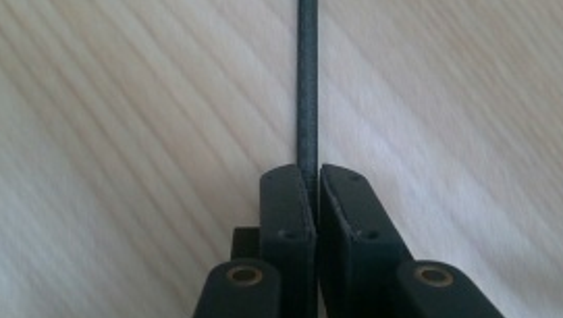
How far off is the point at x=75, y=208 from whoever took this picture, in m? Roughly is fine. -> I'd estimate 0.11 metres.
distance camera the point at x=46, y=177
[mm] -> I'd say 114 millimetres.
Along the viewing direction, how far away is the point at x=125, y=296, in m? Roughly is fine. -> Roughly 0.11 metres.
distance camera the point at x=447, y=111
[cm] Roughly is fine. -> Roughly 12 centimetres.
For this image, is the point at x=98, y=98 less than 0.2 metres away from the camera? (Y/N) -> Y.
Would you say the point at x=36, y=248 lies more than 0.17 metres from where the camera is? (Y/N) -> N.
